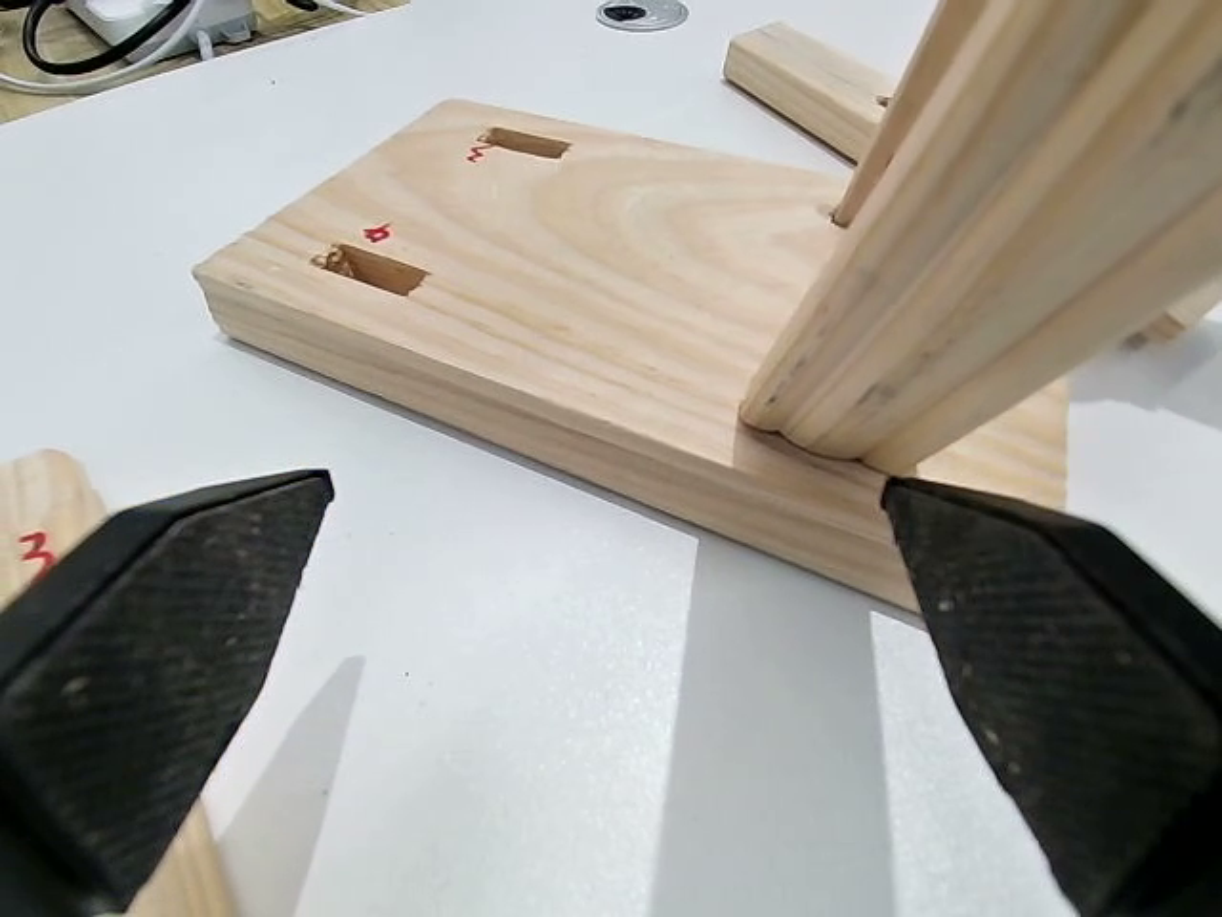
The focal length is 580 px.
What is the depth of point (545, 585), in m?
0.140
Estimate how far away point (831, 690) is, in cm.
12.7
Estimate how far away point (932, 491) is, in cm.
7.9
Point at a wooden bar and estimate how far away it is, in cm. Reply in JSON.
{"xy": [1045, 195], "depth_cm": 7.0}
